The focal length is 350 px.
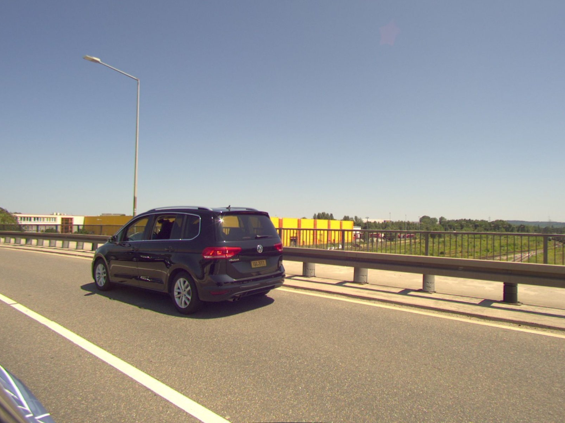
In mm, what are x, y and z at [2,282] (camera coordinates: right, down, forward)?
(-6509, 1621, 8420)

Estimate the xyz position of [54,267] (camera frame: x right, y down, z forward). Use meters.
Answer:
(-6.96, 1.66, 11.01)

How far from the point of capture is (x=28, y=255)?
14.9 metres

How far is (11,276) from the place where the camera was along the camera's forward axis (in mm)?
9273

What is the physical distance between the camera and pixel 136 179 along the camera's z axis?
60.4 feet

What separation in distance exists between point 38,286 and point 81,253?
7.12 m

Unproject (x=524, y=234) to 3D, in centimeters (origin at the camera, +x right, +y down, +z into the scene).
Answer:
(521, 48, 742)

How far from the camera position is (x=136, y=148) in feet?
60.4

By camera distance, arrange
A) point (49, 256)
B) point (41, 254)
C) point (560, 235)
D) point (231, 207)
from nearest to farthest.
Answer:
point (231, 207) < point (560, 235) < point (49, 256) < point (41, 254)

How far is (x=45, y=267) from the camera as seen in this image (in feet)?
35.9

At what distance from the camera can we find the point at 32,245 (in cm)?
1983

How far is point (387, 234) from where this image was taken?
9.54m

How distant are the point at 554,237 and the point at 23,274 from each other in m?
12.9

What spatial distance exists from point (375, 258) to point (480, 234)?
3.20 m

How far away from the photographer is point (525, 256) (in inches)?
295

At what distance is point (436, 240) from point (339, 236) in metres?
2.81

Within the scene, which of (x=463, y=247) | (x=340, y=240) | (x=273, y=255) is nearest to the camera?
(x=273, y=255)

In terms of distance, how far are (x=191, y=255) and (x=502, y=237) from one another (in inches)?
262

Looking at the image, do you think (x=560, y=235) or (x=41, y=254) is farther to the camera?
(x=41, y=254)

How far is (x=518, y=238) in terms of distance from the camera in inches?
298

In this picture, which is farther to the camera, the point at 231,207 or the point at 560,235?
the point at 560,235

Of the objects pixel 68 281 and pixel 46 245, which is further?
pixel 46 245

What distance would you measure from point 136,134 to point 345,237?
43.6ft
